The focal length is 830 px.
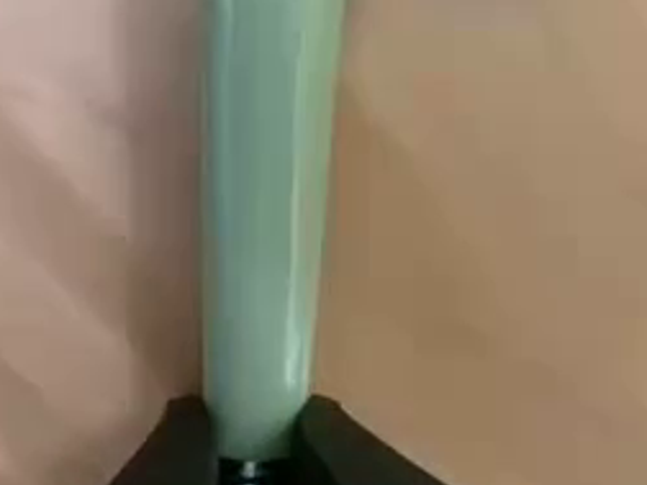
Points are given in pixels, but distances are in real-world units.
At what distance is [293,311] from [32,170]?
1.50 inches

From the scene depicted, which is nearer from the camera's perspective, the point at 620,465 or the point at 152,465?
the point at 152,465

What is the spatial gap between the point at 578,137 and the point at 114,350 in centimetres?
6.2

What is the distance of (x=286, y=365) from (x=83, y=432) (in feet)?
0.10

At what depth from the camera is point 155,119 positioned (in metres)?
0.10

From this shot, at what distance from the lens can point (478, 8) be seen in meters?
0.10

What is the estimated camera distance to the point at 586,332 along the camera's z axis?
107 millimetres

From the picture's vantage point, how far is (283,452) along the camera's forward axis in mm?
98

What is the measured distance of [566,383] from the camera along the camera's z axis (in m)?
0.11

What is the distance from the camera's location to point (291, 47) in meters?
0.09

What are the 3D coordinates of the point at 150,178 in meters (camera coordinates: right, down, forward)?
(-0.022, -0.008, 0.103)

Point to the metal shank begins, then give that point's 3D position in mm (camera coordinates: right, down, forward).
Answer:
(242, 483), at (-10, 29, 97)

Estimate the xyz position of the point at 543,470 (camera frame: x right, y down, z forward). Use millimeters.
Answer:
(27, 29, 110)

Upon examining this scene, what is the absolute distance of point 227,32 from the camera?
0.292 feet

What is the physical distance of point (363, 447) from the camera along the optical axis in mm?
89

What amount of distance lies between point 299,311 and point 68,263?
0.03 m
